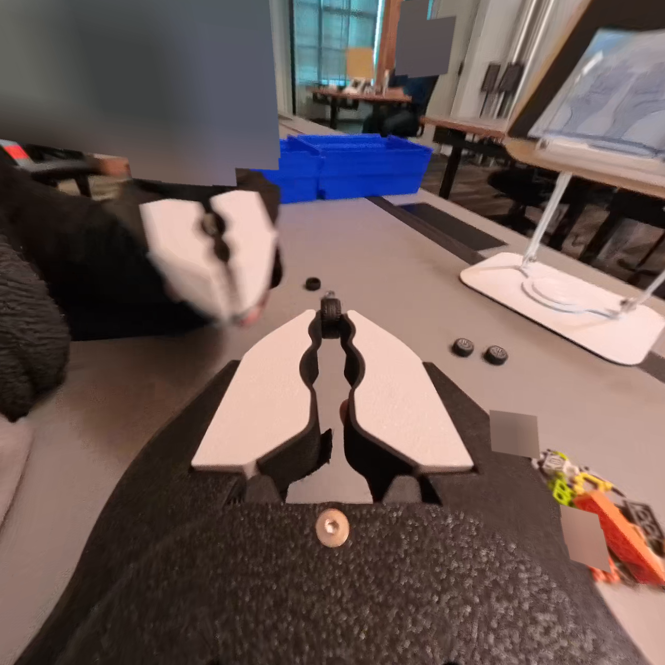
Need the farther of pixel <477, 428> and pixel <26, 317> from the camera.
pixel <26, 317>
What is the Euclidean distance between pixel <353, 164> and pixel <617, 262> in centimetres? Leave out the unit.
258.1
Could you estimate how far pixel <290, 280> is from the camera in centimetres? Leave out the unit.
39.7
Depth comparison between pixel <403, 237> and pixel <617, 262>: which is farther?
pixel <617, 262>
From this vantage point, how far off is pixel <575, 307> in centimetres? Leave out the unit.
36.8
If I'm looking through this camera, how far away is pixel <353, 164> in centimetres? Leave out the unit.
61.9
